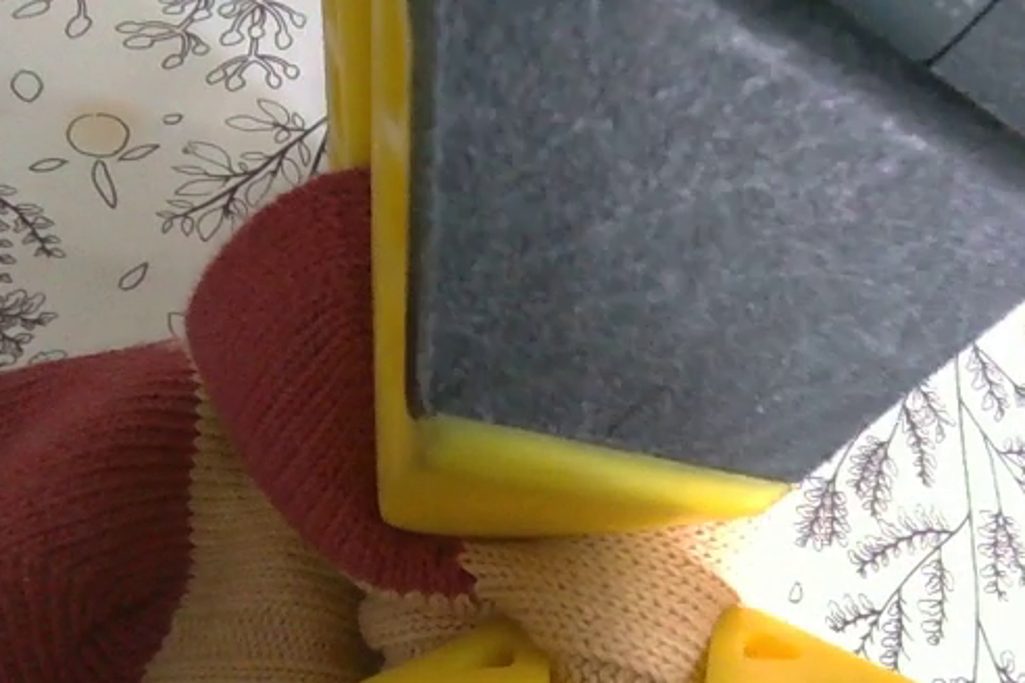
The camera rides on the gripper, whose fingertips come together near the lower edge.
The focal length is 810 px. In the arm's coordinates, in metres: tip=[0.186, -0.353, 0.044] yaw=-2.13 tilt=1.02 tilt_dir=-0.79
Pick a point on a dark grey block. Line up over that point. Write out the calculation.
Dark grey block: pixel (713, 223)
Where the gripper would land: (626, 656)
Offset right in the image ≈ -0.016 m, ignoring height (the point only appears right of the landing spot because of the viewpoint)
Offset up in the image ≈ 0.014 m
Image right, in the arm's axes = (cos(yaw), sin(yaw)) = (cos(-2.13), sin(-2.13)) = (-0.531, -0.848)
Image up, in the arm's axes = (-sin(yaw), cos(yaw)) = (0.848, -0.531)
Move = offset right × image right + offset up × image up = -0.016 × (-0.531, -0.848) + 0.014 × (0.848, -0.531) = (0.020, 0.006) m
New position = tip + move = (0.186, -0.353) + (0.020, 0.006) = (0.206, -0.347) m
Length of the move = √(0.020² + 0.006²) = 0.021 m
Lined up to begin with (within 0.02 m)? 0.021 ≥ 0.02, so no
